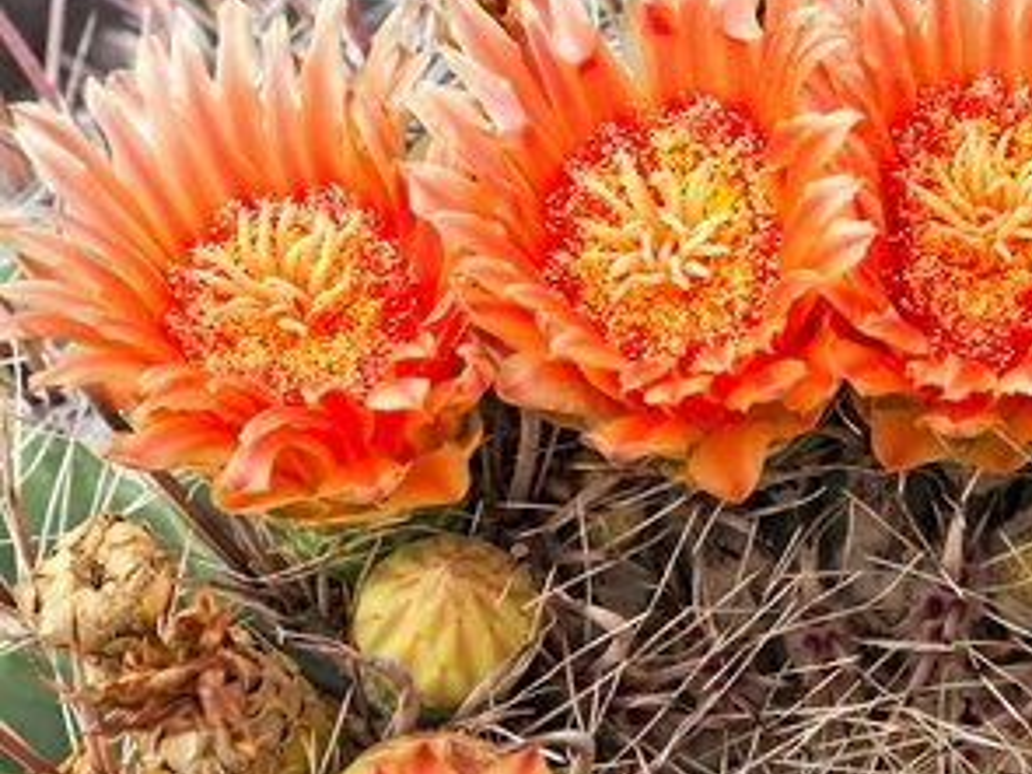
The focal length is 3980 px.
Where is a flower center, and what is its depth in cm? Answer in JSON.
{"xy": [991, 215], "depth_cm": 39.7}
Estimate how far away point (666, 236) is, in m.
0.40
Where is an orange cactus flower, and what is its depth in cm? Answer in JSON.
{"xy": [655, 201], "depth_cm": 40.0}
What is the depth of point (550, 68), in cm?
40.2
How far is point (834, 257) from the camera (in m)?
0.39
